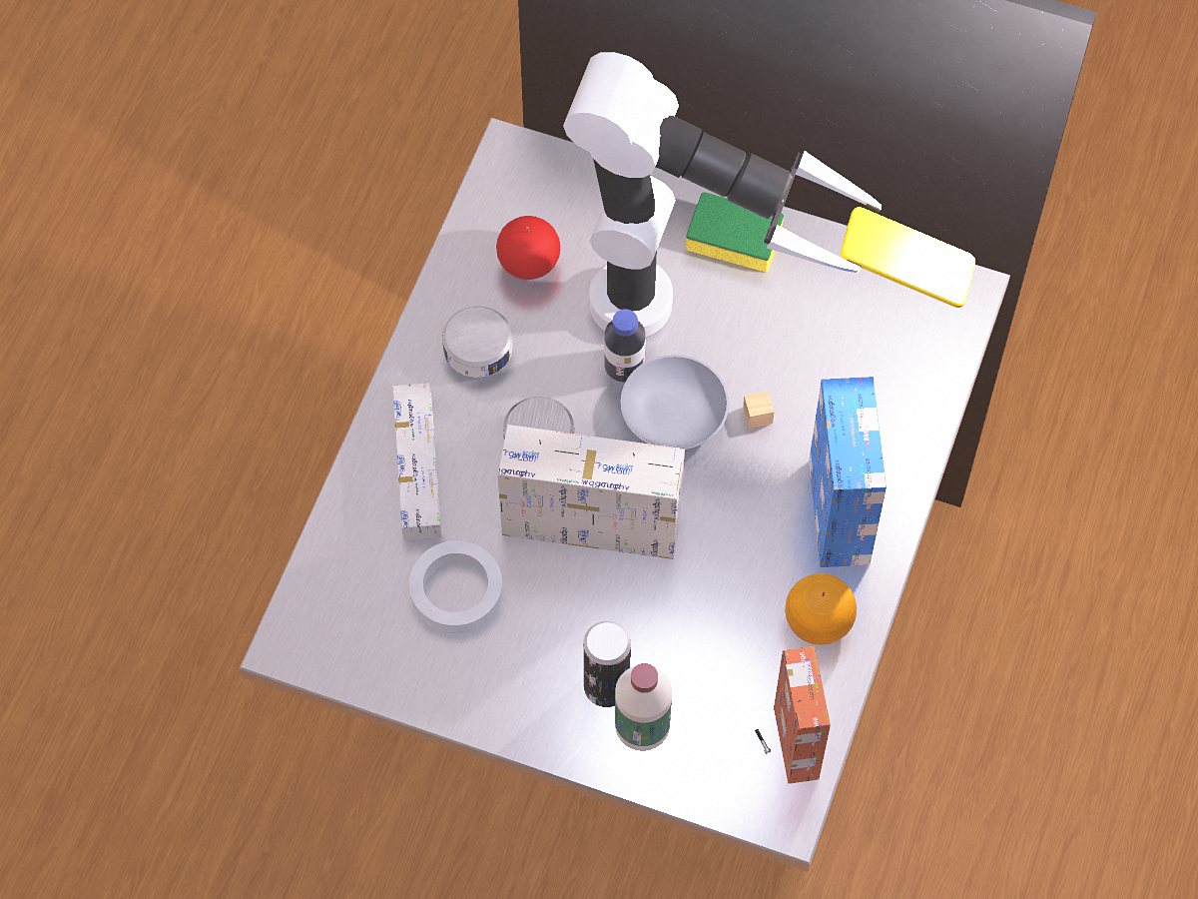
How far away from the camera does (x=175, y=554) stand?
4.18m

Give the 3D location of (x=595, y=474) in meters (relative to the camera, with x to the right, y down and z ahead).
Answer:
(-0.004, 0.029, 3.049)

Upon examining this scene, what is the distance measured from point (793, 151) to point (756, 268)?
247 millimetres

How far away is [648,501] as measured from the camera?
10.015 ft

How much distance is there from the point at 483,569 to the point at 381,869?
941 millimetres

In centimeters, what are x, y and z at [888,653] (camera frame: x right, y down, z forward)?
(44.1, 31.1, 410.4)

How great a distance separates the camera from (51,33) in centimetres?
463.3

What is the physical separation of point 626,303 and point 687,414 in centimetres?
15.4

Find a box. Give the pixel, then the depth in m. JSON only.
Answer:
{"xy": [801, 714], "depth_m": 2.908}

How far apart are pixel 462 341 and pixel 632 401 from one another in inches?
8.63

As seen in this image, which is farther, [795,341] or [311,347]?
[311,347]

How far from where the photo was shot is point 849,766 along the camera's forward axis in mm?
4020

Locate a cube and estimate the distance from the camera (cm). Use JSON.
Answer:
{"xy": [758, 410], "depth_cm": 323.7}

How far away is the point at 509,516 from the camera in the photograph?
10.315 feet

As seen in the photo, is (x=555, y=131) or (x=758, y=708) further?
(x=555, y=131)

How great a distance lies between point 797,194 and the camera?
3.62 metres

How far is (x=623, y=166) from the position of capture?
118.17 inches

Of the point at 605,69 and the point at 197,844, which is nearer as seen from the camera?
the point at 605,69

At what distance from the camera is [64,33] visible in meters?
4.63
